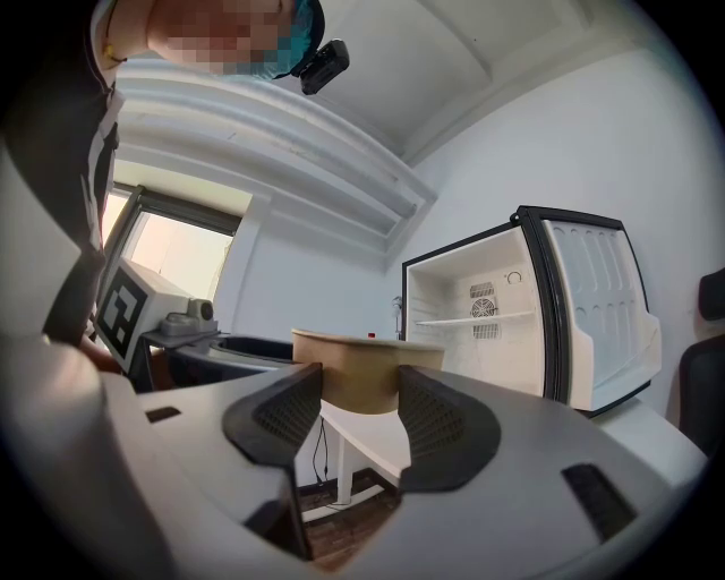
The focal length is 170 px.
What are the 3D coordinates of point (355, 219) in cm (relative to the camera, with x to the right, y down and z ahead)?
(-6.7, -51.5, 127.2)

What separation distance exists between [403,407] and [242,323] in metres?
0.856

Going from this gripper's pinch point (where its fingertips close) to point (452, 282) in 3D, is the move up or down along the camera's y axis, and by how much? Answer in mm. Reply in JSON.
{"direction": "up", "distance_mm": 65}

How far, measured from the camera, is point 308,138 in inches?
29.25

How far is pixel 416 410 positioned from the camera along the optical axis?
9.0cm

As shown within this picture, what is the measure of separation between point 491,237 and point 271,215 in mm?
1068

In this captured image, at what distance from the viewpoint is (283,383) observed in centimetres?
7.6

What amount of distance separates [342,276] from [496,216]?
928mm

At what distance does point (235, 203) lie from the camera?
33.34 inches

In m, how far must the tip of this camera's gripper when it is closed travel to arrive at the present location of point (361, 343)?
0.016

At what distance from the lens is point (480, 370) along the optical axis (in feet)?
1.575

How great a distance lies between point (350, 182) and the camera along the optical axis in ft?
3.266

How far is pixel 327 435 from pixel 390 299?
2.904 ft

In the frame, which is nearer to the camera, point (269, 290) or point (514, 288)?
point (514, 288)

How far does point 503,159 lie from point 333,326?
4.480ft

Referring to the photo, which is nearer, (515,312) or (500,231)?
(500,231)

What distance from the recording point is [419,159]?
1.292 meters

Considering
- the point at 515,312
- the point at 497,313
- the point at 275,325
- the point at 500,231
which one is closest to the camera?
the point at 500,231

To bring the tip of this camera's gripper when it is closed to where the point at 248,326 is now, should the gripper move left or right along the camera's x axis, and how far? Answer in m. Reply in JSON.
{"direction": "left", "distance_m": 0.544}

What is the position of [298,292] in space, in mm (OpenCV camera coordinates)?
(-360, 40, 908)

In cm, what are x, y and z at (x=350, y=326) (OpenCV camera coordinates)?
(-8.2, 25.7, 104.4)

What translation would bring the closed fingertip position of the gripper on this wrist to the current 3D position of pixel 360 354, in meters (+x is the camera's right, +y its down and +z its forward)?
(0.005, -0.008, 0.002)

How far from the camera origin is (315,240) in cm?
105.3

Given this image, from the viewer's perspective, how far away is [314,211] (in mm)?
1096

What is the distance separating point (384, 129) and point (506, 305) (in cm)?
222.5

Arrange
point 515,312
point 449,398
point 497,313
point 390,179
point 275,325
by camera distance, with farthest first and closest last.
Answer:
point 390,179 > point 275,325 > point 497,313 > point 515,312 > point 449,398
